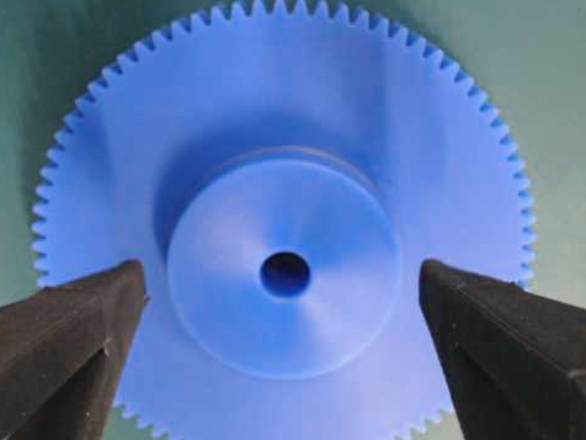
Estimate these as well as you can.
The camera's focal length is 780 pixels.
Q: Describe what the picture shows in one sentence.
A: A blue toothed gear with a raised round hub and a central hole lies on a greenish surface, with two dark gripper fingers at the lower left and right edges.
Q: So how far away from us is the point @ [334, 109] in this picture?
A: ~0.179 m.
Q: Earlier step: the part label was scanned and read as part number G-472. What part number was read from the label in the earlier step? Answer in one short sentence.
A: The part number was G-472.
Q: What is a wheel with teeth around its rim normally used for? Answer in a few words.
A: Transmitting rotation between machine parts
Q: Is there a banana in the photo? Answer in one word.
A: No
